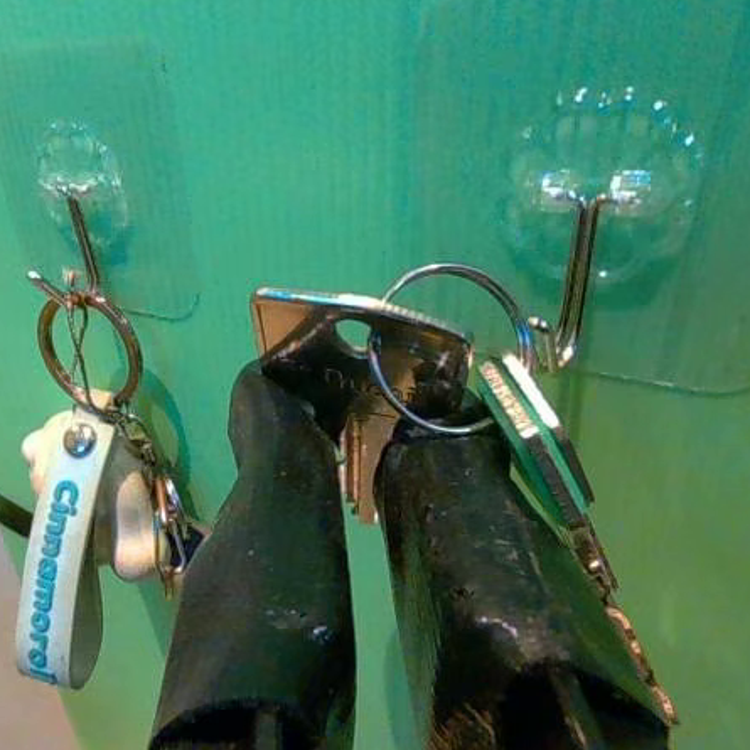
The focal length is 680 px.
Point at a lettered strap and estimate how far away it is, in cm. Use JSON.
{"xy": [58, 629], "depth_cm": 15.7}
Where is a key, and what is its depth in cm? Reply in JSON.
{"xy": [305, 356], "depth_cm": 9.6}
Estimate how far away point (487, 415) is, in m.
0.089
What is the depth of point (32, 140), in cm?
15.2
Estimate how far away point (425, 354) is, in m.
0.091
